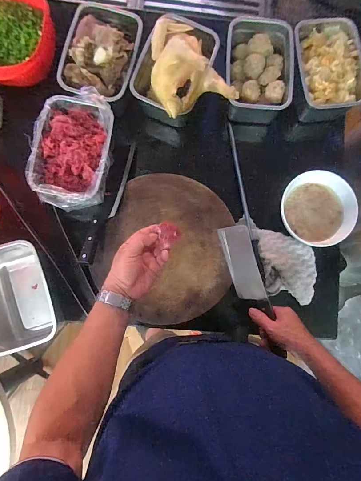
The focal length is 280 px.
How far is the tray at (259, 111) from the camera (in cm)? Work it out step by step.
Opposite edges: (259, 17), (259, 124)
Real size ≈ 25.4 cm
Size in the image = 124 - 17 = 107 px
Depth = focal length * real size / size in the image = 280 * 25.4 / 107 = 66.5 cm
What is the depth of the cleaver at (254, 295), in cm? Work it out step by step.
Opposite edges: (236, 225), (275, 354)
Real size ≈ 28.8 cm
Size in the image = sqrt((275 - 236)^2 + (354 - 225)^2) = 135 px
Depth = focal length * real size / size in the image = 280 * 28.8 / 135 = 59.7 cm
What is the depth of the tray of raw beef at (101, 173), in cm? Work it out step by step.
Opposite edges: (68, 96), (68, 212)
Real size ≈ 25.1 cm
Size in the image = 212 - 96 = 116 px
Depth = focal length * real size / size in the image = 280 * 25.1 / 116 = 60.6 cm
